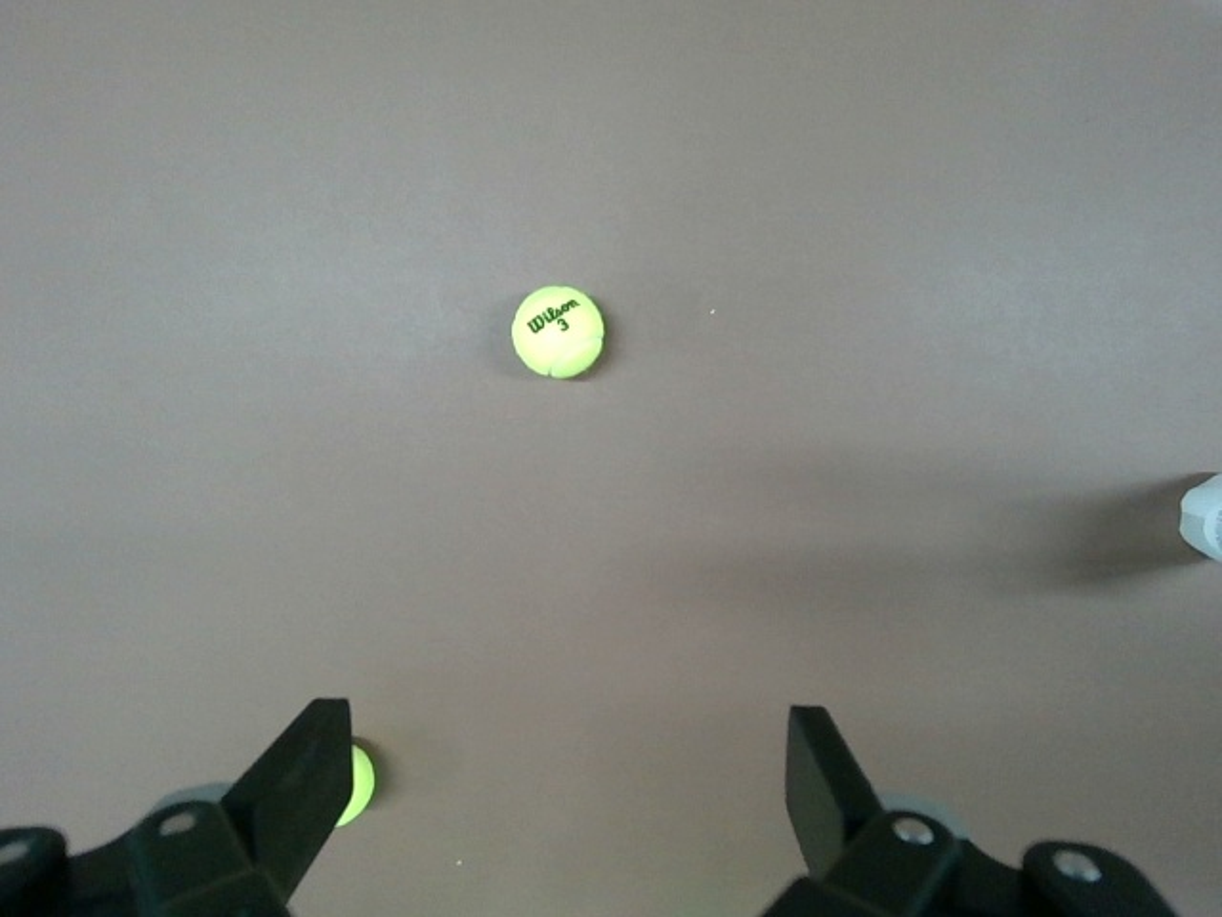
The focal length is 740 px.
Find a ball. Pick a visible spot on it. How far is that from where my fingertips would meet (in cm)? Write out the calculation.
Where the fingertips would meet: pixel (570, 746), depth ≈ 16.4 cm
Ball: pixel (558, 323), depth ≈ 53.6 cm
Ahead = object depth - fingertip depth = 53.6 - 16.4 = 37.2 cm
Right of the fingertips ≈ -3.2 cm
Down from the fingertips ≈ -16.5 cm
Straight-line distance = √(ahead² + right² + down²) = √(37.2² + (-3.2)² + (-16.5)²) = 40.8 cm
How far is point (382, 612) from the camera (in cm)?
63.0
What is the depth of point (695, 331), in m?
0.59
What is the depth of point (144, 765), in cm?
65.1
